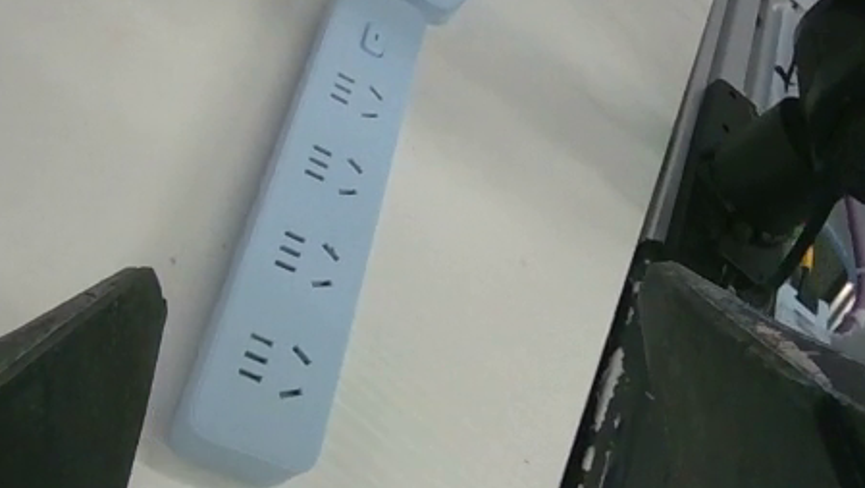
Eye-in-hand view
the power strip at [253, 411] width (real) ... 0.045 m
